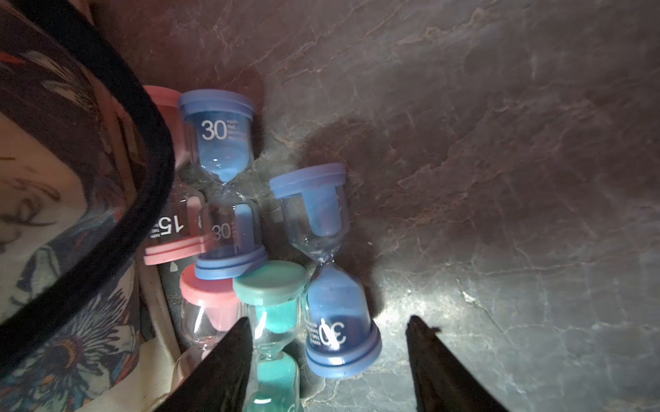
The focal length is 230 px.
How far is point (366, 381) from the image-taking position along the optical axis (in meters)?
0.15

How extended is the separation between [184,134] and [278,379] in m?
0.16

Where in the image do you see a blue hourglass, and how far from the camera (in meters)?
(330, 285), 0.128 meters

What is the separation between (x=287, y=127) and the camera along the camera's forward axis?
6.22 inches

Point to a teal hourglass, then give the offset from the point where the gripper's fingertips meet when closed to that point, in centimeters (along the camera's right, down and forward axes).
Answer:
(275, 307), offset (-3.0, 0.5, 3.8)

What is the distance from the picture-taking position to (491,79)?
12.4cm

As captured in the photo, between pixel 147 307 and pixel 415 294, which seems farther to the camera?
pixel 147 307

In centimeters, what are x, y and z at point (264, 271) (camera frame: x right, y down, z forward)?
(-3.8, 3.9, 14.2)

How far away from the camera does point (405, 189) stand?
0.459ft

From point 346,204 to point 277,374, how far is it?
0.11m

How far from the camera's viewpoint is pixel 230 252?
0.14m

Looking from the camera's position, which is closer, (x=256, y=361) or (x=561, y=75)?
(x=561, y=75)

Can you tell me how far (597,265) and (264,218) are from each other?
19.1 centimetres

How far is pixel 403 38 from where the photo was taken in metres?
0.13

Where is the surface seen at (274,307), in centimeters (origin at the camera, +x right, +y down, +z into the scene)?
(-3.0, 5.6, 13.3)

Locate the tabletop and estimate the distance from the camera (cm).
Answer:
[500, 178], 12.6 cm

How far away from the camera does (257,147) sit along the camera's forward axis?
166mm

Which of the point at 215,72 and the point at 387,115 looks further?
the point at 215,72

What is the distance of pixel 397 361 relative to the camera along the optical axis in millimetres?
148

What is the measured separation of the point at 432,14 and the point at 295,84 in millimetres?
87
